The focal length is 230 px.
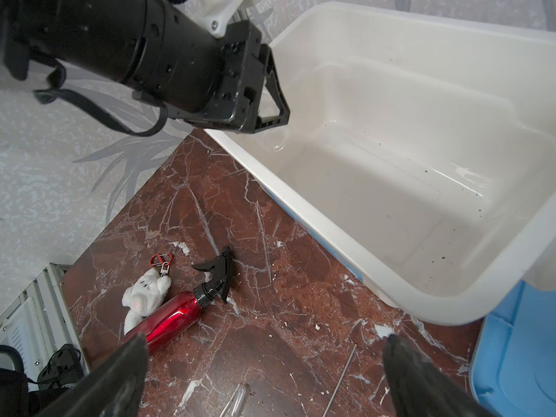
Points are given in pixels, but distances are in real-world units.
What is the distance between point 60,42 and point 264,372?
34.9 centimetres

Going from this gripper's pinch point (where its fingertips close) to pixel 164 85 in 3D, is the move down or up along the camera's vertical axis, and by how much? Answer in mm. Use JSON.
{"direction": "up", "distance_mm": 128}

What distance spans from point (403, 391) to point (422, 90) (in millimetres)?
304

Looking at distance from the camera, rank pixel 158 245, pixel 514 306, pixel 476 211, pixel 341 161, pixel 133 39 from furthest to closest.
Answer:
1. pixel 158 245
2. pixel 341 161
3. pixel 476 211
4. pixel 514 306
5. pixel 133 39

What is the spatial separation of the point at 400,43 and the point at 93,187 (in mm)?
634

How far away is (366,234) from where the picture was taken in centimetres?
34.1

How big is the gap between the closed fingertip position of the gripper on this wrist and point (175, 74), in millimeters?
158

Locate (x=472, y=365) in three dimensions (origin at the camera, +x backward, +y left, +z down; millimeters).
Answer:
(-252, -196, 149)

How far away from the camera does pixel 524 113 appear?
0.755ft

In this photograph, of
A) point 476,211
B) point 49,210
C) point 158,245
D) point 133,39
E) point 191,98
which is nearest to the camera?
point 133,39

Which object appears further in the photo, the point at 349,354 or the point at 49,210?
the point at 49,210

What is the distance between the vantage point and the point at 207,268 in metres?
0.372

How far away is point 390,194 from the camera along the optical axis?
35.6 centimetres

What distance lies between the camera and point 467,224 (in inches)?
12.21

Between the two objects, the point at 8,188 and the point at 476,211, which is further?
the point at 8,188

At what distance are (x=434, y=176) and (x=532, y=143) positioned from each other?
112mm

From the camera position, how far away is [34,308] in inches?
18.22

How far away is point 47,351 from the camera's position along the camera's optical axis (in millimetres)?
407

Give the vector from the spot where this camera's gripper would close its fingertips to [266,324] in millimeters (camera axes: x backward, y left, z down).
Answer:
(-235, 10, 101)

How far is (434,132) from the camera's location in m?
0.311

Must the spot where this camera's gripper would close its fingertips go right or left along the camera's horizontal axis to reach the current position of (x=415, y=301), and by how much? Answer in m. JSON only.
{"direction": "right", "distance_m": 0.090}

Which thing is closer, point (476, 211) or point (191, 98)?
point (191, 98)

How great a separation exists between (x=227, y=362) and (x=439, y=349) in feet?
0.846

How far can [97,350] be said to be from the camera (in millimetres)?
381

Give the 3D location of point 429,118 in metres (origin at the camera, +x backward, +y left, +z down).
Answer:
(-0.303, -0.184, -0.103)

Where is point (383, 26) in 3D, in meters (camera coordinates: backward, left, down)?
(-0.279, -0.119, -0.194)

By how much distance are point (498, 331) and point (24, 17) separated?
0.429 metres
